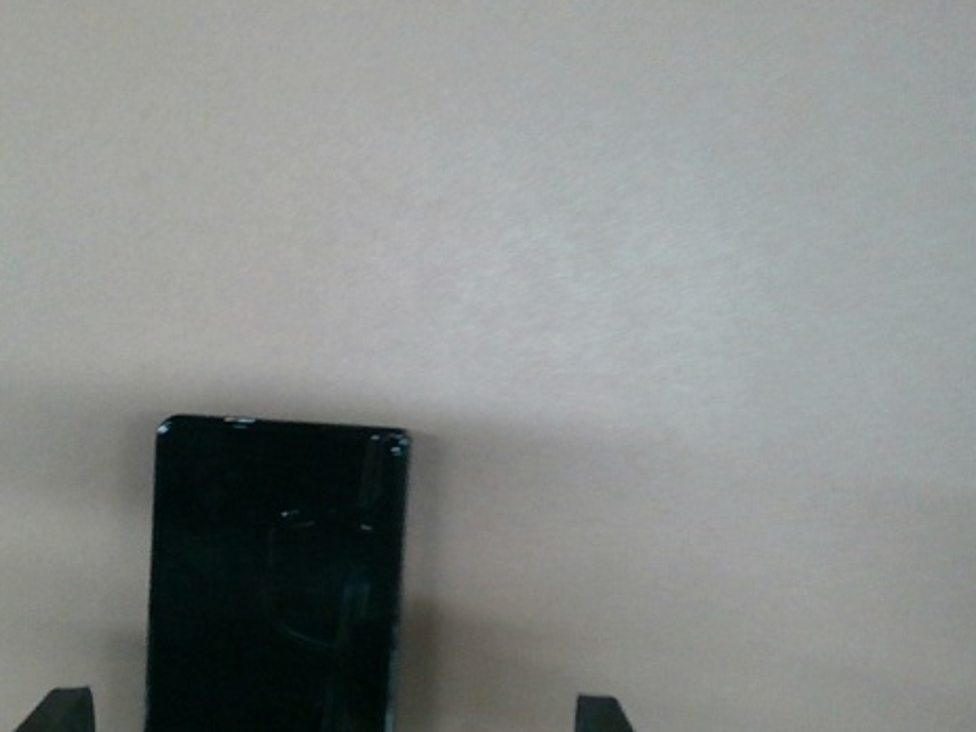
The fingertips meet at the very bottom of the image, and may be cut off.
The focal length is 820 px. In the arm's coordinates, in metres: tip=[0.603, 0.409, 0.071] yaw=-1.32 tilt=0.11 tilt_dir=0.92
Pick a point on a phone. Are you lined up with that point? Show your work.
Phone: at (275, 652)
Where the gripper would land: (365, 635)
Gap right in the image ≈ -0.025 m
Gap up in the image ≈ -0.005 m
Image right, in the arm's axes = (cos(yaw), sin(yaw)) = (cos(-1.32), sin(-1.32)) = (0.248, -0.969)
Image up, in the arm's axes = (-sin(yaw), cos(yaw)) = (0.969, 0.248)
Move = gap right × image right + gap up × image up = -0.025 × (0.248, -0.969) + (-0.005) × (0.969, 0.248) = (-0.011, 0.023) m
Target = tip + move = (0.603, 0.409) + (-0.011, 0.023) = (0.592, 0.432) m
Length of the move = √((-0.011)² + 0.023²) = 0.025 m
Lined up (within 0.02 m)? 0.025 ≥ 0.02, so no
